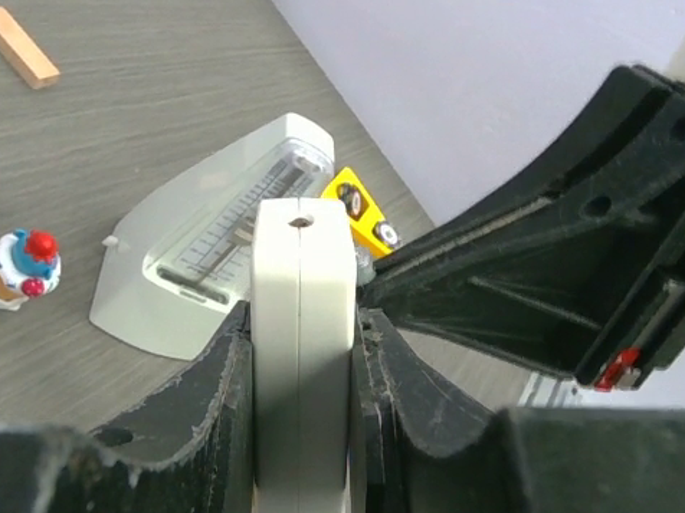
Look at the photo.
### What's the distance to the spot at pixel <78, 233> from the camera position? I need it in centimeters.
46.8 centimeters

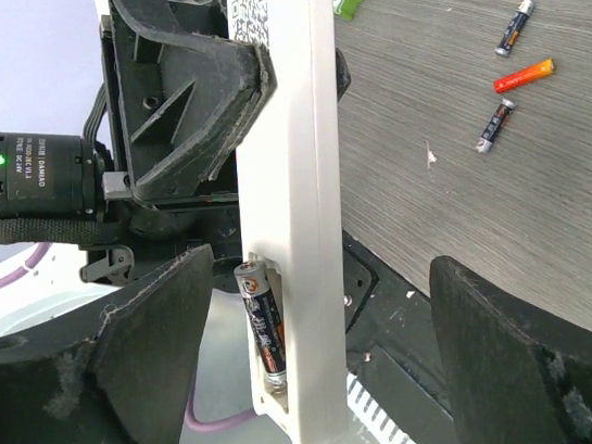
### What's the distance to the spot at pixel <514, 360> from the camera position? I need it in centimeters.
8.1 centimeters

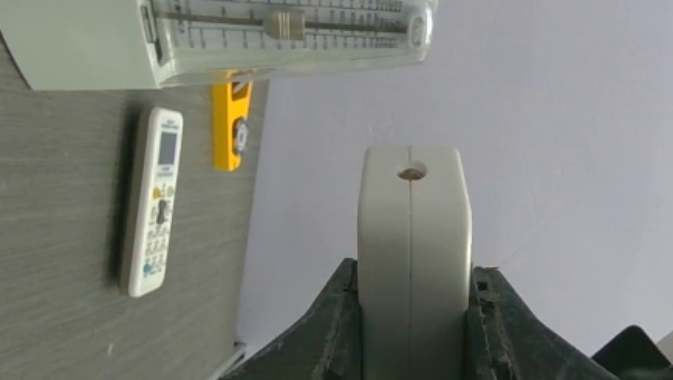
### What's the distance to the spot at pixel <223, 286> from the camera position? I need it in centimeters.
76.9 centimeters

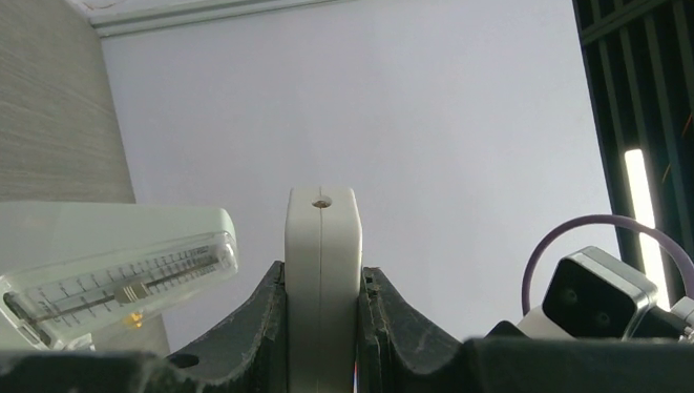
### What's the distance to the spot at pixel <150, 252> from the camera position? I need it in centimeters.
29.0 centimeters

